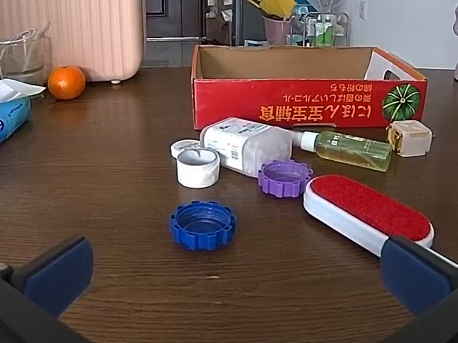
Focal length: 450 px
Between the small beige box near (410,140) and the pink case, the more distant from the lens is the pink case.
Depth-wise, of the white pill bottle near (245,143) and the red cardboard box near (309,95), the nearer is the white pill bottle.
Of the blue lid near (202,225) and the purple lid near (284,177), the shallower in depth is the blue lid.
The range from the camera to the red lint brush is thirty-six centimetres.
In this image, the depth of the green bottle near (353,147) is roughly fifty centimetres.
